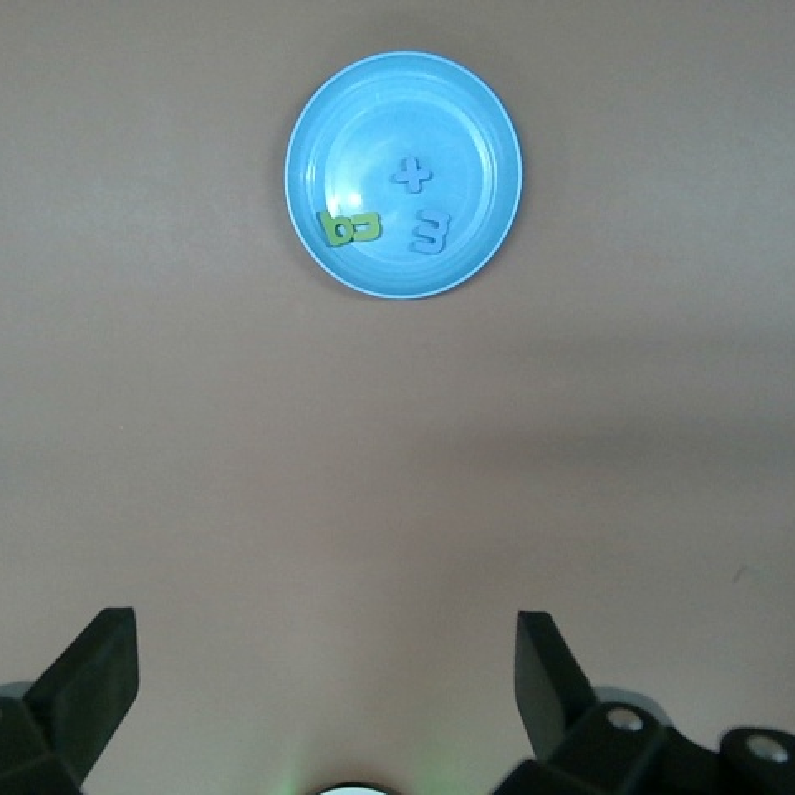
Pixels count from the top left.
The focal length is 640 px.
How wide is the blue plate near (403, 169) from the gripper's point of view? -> roughly 0.198 m
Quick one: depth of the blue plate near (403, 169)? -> roughly 0.554 m
